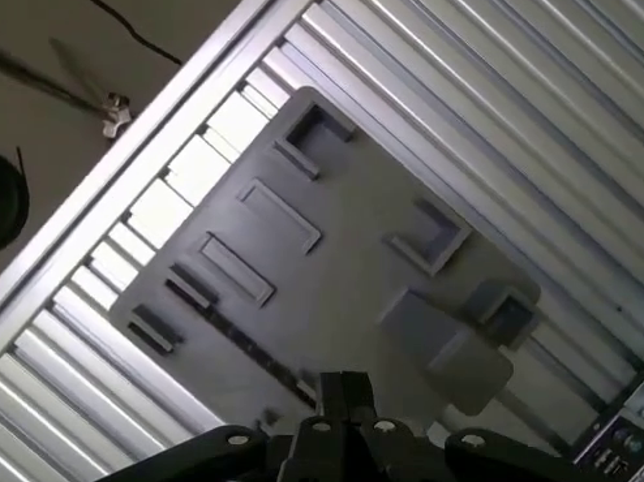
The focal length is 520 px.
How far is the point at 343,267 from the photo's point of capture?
34.4cm

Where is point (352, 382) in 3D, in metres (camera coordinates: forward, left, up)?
(0.153, -0.009, -0.042)

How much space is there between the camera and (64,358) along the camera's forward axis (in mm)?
343

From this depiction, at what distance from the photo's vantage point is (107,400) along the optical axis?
1.133ft

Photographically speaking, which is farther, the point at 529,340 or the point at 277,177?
the point at 529,340

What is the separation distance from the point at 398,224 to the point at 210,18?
929 mm

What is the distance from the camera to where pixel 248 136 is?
1.128 ft

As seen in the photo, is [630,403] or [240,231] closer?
[240,231]

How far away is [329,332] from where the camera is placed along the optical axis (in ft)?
1.134

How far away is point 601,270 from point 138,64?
1025 mm

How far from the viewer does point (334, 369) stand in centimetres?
34.7

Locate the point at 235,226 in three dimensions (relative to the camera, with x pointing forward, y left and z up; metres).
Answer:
(0.337, 0.057, 0.010)

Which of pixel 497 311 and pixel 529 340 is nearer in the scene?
pixel 497 311

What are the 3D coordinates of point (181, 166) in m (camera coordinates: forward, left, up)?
(0.342, 0.094, 0.050)

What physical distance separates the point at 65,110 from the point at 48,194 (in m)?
0.190

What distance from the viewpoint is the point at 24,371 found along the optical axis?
34.1 cm

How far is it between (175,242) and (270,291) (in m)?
0.070

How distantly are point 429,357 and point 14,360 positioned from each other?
0.283 metres

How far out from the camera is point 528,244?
0.360 meters

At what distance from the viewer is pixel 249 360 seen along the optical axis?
0.342m

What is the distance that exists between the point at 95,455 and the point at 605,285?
14.59 inches
